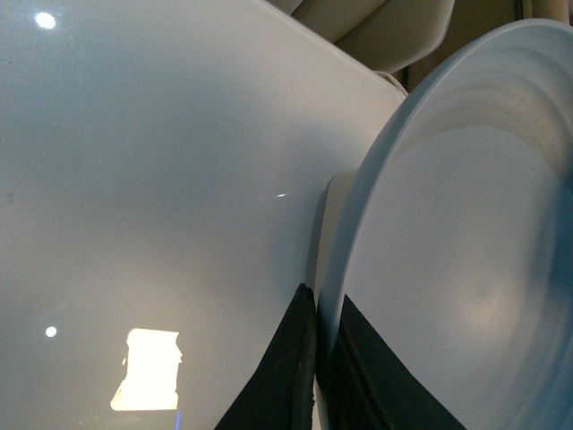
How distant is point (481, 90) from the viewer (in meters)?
0.13

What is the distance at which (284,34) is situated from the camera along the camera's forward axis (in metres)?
0.50

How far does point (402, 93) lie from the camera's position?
0.62 m

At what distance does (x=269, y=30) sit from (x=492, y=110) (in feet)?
1.38

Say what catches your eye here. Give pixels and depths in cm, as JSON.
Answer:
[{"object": "plate", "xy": [466, 224], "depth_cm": 14.3}]

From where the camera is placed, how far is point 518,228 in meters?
0.16

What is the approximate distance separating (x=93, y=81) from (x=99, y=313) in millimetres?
228

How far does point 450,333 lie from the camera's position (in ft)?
0.48

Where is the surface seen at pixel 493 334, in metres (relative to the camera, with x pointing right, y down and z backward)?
(0.096, 0.053, -0.163)

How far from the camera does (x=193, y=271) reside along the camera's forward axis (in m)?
0.39

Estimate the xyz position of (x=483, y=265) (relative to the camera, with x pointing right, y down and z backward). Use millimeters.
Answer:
(85, 20, -153)

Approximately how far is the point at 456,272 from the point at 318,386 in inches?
3.25

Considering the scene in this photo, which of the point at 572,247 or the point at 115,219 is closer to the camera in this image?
the point at 572,247

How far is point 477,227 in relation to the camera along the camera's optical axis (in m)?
0.15

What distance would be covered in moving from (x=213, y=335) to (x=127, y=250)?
130mm

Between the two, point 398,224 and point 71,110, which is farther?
point 71,110

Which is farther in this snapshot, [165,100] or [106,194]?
[165,100]

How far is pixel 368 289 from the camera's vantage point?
0.12 m
